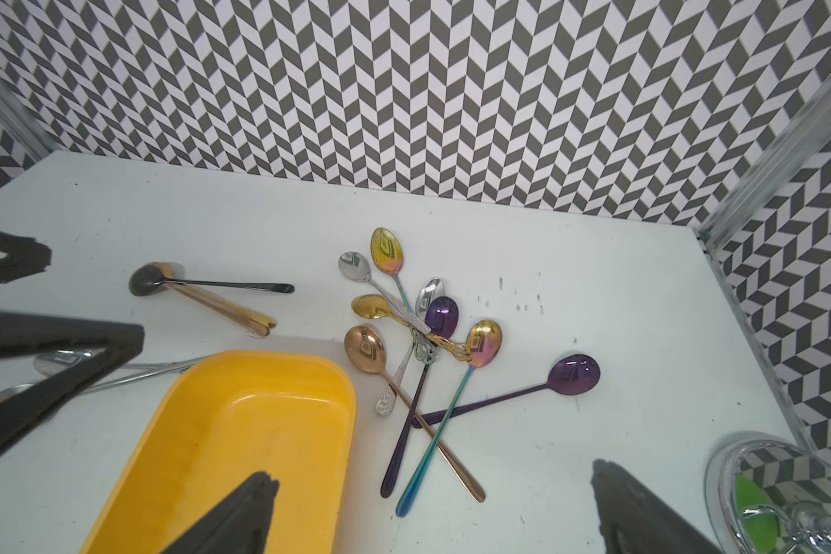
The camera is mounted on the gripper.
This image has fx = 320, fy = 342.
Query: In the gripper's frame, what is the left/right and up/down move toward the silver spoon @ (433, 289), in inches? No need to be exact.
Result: right 1 in; down 4 in
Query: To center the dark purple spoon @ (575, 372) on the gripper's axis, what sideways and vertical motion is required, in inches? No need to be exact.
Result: right 7 in; down 6 in
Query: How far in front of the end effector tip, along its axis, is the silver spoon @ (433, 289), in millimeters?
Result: ~326 mm
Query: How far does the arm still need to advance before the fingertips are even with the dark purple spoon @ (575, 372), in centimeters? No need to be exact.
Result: ~23 cm
